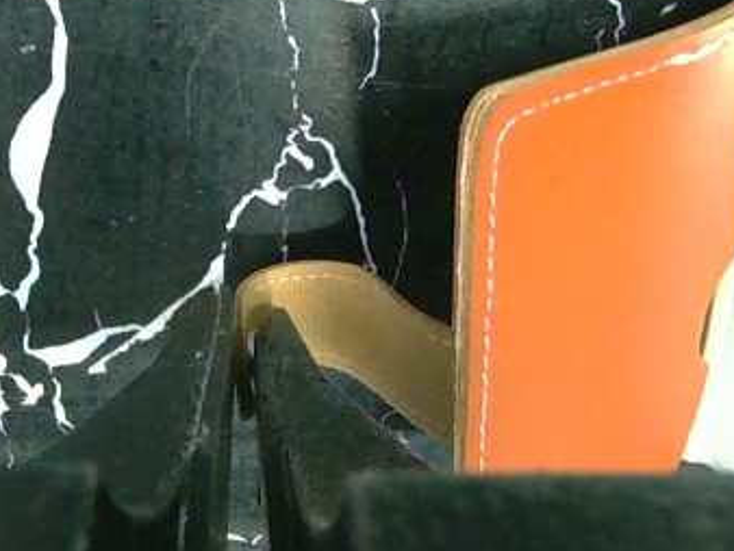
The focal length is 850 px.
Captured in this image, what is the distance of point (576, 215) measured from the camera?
0.114m

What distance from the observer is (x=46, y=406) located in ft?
0.542

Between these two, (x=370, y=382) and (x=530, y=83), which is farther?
(x=370, y=382)

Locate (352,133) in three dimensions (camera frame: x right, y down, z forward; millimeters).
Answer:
(-3, -24, 144)

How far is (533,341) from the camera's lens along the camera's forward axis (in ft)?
0.390

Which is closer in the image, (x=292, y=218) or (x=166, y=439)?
(x=166, y=439)

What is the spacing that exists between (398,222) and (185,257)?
0.039 metres

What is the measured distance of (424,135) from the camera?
0.147 m

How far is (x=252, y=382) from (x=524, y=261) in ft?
0.156

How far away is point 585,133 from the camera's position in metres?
0.108

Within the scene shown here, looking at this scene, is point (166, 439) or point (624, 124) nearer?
point (166, 439)

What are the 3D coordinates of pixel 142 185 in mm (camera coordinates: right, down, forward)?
(-39, -15, 143)

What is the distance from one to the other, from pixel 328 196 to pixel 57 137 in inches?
1.88

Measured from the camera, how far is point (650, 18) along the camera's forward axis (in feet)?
0.466

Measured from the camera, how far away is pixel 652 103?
114mm

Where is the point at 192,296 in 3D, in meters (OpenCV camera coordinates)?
(-0.033, 0.004, 0.157)

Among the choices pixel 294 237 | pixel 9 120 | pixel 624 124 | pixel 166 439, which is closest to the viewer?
pixel 166 439

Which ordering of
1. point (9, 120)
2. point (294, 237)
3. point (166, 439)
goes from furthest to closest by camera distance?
point (294, 237), point (9, 120), point (166, 439)

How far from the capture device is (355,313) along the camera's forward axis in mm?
155

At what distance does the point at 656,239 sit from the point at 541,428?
3.2 centimetres

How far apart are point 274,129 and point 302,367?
0.048 meters

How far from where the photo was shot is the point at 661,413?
150 mm

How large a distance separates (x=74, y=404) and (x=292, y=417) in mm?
89
